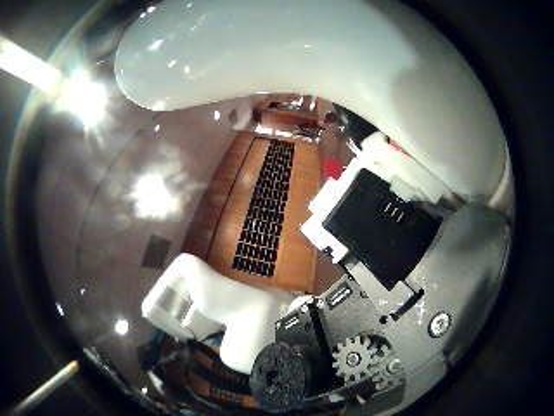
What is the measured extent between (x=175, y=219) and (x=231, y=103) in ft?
11.81

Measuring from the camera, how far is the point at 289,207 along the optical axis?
3.40 metres

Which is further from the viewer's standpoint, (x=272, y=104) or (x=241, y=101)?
(x=272, y=104)

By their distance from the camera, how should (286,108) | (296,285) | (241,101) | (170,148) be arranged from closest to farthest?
(170,148), (296,285), (241,101), (286,108)

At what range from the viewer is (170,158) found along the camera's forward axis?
204.4 cm

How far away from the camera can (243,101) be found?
382.6cm

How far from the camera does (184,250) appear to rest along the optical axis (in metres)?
2.76

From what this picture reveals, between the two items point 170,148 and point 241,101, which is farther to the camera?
point 241,101

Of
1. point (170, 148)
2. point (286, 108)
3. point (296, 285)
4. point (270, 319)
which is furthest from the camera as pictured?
point (286, 108)

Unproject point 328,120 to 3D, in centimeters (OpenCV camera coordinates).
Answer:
(59.4, -93.9, 124.7)

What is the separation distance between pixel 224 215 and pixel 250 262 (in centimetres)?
130.7

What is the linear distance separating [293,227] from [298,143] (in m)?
3.10

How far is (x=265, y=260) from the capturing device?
286.4 cm

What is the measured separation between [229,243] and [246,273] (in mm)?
788

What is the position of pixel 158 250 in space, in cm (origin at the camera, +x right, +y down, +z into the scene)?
(-242.4, 95.2, 207.9)

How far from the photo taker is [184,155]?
2366 millimetres

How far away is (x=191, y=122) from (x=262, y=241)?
10.282 ft

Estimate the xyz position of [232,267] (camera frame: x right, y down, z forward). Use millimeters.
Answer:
(-943, 1421, 2731)

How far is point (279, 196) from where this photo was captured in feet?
11.46

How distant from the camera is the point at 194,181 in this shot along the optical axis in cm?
290.1

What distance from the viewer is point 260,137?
4441 mm

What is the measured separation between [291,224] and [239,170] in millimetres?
2127

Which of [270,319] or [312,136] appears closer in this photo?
[270,319]
